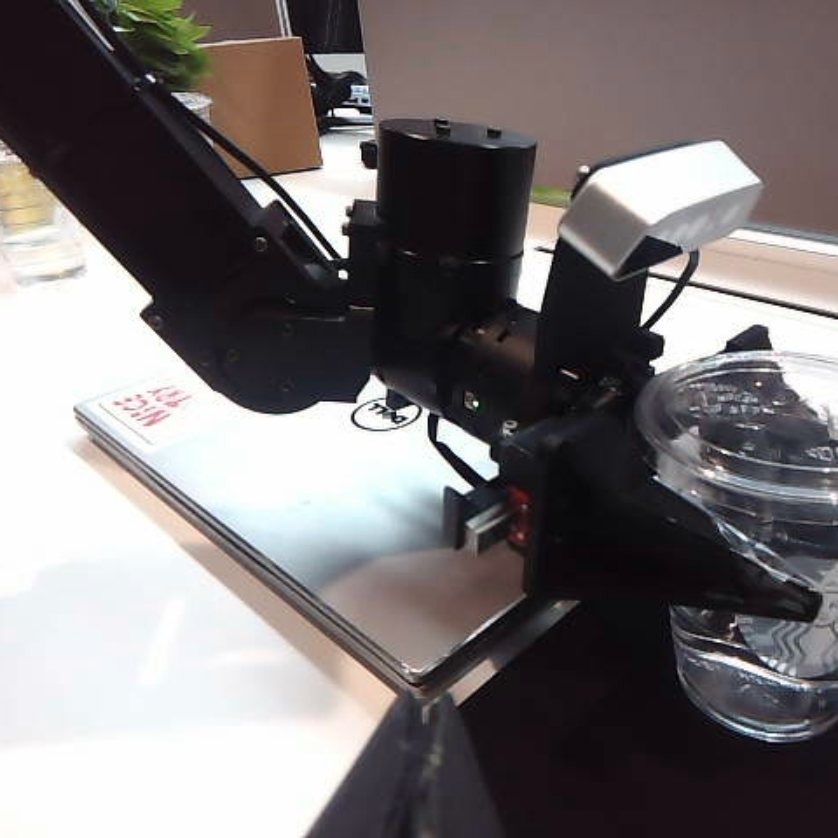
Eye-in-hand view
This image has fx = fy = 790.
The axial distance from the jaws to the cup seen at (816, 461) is 11 centimeters.
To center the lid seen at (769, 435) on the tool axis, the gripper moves 8 centimeters right and 4 centimeters down.
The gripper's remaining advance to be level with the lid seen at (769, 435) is 13 centimeters.
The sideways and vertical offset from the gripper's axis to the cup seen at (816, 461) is 9 centimeters right and 4 centimeters down.
